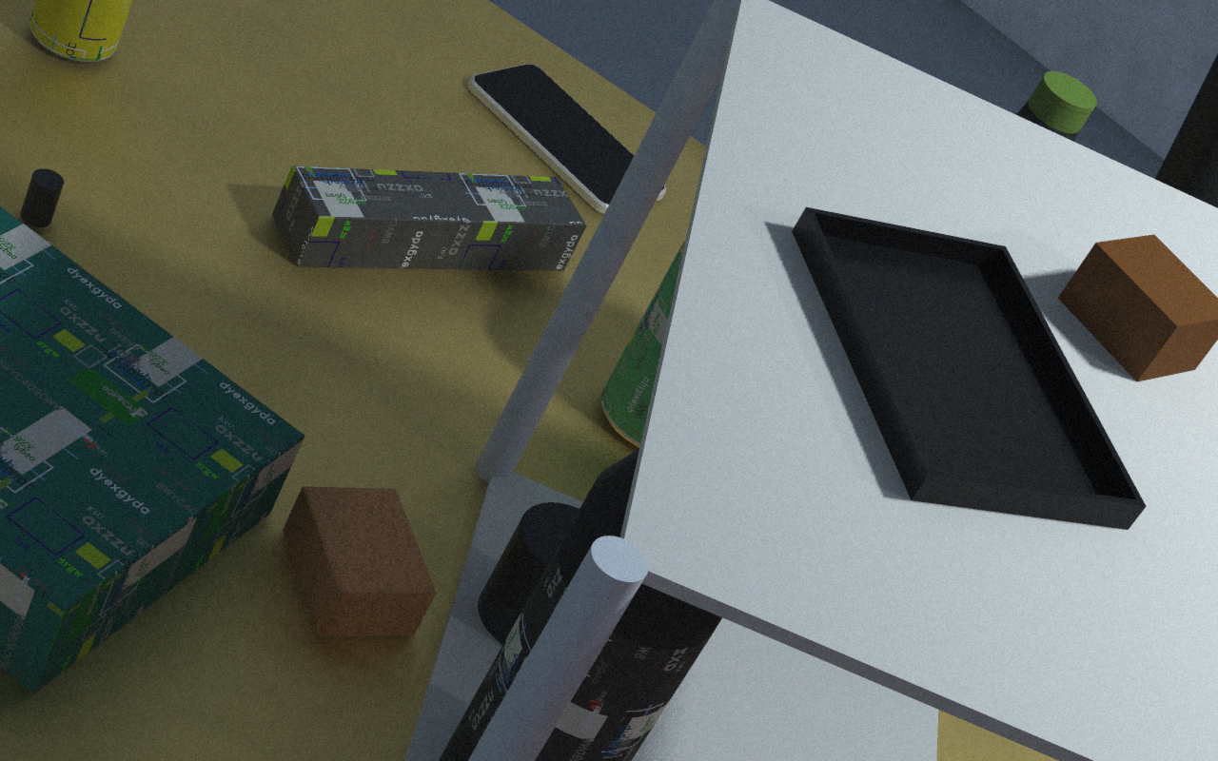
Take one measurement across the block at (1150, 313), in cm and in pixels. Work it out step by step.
Physical size ≈ 6.6 cm
Edge pixels: (1090, 252), (1199, 362)
Apparent size = √((1199 - 1090)² + (362 - 252)²) = 155 px
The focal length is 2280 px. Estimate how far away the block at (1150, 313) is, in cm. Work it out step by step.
Depth = focal length × physical size / apparent size = 2280 × 6.6 / 155 = 97.1 cm
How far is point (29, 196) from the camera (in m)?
1.226
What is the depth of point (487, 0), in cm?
161.5
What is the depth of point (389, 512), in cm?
113.1
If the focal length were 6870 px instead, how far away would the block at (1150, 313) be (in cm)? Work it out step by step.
Depth = focal length × physical size / apparent size = 6870 × 6.6 / 155 = 292.5 cm
